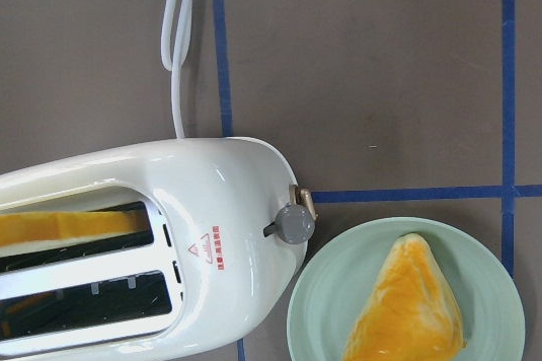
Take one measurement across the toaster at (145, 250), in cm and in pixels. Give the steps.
True span ≈ 12.5 cm
Opposite edges: (129, 146), (162, 359)
Apparent span = sqrt((162 - 129)^2 + (359 - 146)^2) = 216 px
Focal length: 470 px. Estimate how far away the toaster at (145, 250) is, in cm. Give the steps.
Depth = focal length * true span / apparent span = 470 * 12.5 / 216 = 27.2 cm
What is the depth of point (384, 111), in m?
0.40
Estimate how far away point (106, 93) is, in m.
0.42
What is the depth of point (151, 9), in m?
0.41
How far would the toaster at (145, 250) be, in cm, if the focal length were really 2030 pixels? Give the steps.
Depth = focal length * true span / apparent span = 2030 * 12.5 / 216 = 117.5 cm
